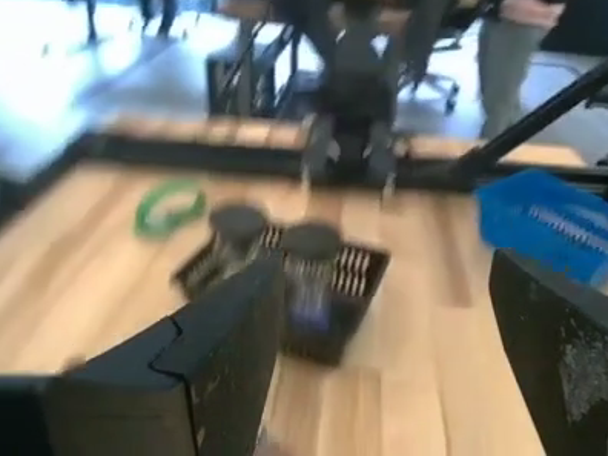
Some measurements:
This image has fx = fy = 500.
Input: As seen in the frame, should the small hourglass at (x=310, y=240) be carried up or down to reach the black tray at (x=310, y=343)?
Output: down
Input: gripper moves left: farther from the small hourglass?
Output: no
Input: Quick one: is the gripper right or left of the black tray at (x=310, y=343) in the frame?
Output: right
